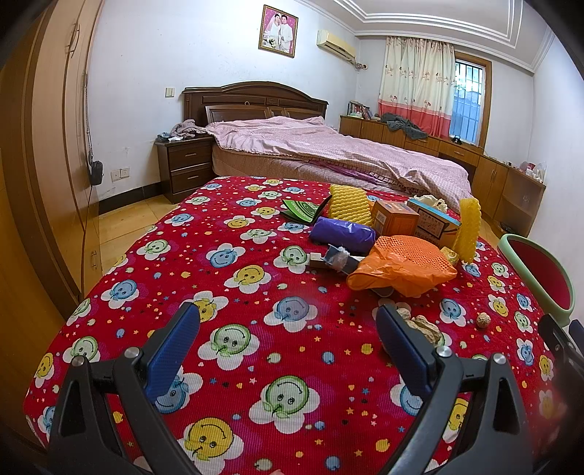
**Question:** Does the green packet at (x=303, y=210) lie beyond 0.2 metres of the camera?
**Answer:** yes

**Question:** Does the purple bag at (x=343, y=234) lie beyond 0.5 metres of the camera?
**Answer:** no

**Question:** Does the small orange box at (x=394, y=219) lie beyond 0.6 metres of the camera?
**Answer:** no

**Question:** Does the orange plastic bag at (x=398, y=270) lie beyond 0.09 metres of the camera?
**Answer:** yes

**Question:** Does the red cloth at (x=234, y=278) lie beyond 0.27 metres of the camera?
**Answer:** no

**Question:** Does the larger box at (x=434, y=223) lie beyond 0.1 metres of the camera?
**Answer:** yes

